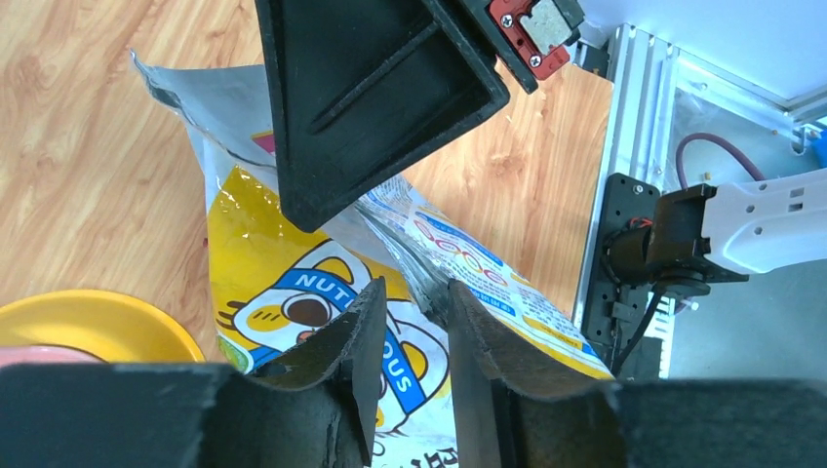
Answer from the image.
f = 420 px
L/R offset from the fingertips to the pale yellow bowl near (98, 322): Left 249 mm
the pale yellow bowl near (98, 322) along-axis distance ahead of gripper: 71 mm
